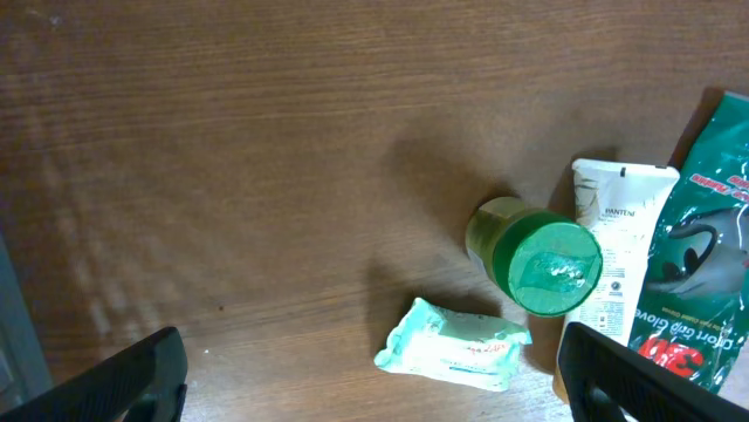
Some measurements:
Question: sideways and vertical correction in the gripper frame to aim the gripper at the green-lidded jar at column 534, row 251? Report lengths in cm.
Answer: 10.0 cm right, 5.6 cm down

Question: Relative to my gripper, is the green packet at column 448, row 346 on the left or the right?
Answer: Right

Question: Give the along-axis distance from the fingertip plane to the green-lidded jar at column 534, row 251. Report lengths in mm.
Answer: About 133 mm

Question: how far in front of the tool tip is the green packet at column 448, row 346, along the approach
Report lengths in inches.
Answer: About 6.0 in

